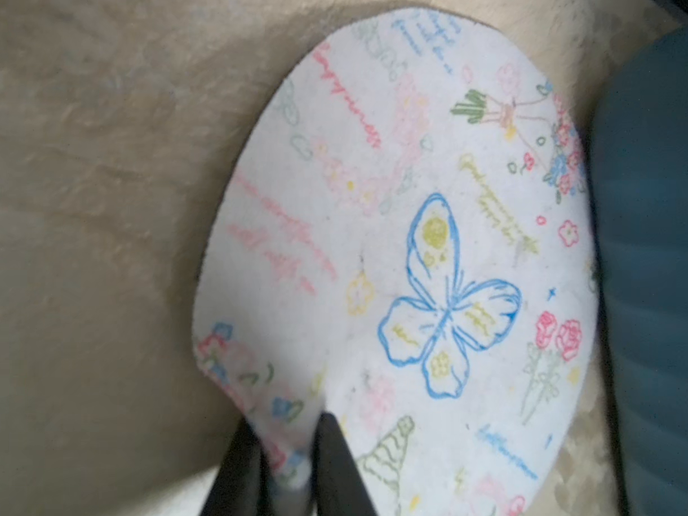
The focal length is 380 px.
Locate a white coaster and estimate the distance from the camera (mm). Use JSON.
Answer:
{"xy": [407, 255], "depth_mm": 110}

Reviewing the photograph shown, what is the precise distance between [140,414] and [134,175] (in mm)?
46

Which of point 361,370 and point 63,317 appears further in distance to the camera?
point 361,370

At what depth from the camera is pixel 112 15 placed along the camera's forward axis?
0.214 ft

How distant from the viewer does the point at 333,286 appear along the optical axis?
9.7 centimetres

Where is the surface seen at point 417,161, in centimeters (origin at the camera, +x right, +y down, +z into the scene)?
(2.0, -2.6, 10.8)

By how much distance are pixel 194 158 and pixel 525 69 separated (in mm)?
112

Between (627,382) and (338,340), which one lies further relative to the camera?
(627,382)

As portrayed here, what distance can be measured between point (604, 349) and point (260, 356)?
15.7 centimetres

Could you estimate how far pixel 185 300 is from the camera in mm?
78

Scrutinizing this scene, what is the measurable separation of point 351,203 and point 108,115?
0.058m

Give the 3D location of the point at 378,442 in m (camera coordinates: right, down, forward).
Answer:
(0.009, 0.047, 0.111)

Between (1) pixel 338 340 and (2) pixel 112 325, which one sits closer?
(2) pixel 112 325

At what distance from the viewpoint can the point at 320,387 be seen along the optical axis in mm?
96

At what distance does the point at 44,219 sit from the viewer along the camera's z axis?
6.4cm

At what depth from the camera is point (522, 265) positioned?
0.137 meters

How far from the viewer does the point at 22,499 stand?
0.068 meters

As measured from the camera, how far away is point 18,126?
0.060 meters
